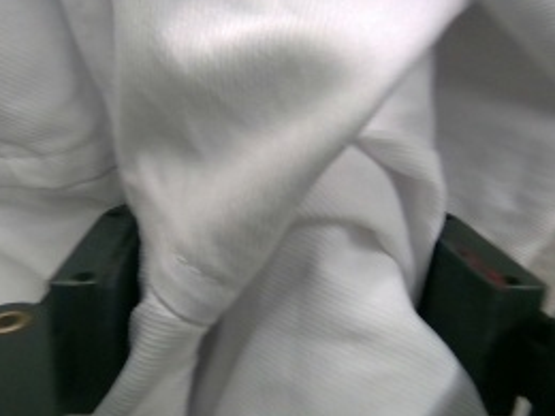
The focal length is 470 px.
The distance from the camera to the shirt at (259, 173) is 67 millimeters.
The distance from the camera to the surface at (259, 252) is 70 millimeters.
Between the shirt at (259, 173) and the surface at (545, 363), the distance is 50 millimeters.
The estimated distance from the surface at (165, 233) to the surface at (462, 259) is 50 millimeters.
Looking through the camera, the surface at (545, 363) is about 70 millimeters away.
